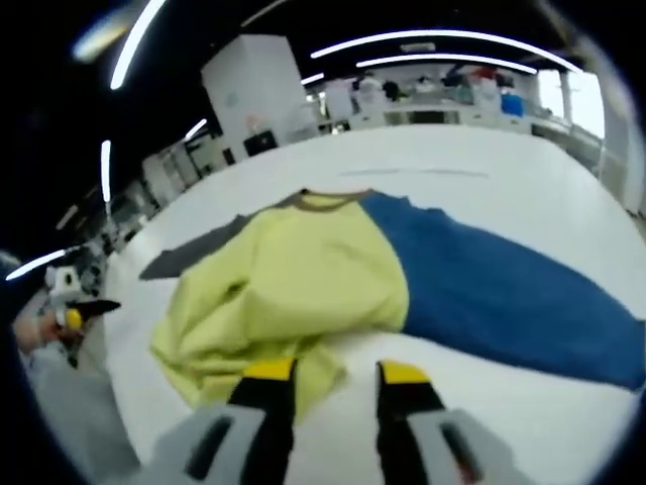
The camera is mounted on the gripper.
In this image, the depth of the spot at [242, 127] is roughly 2.382 m.
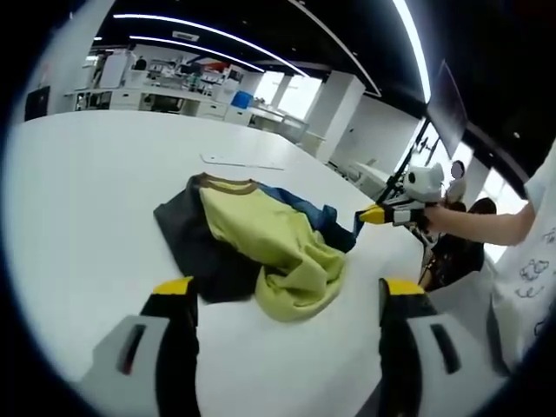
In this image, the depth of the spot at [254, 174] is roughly 0.512 m.
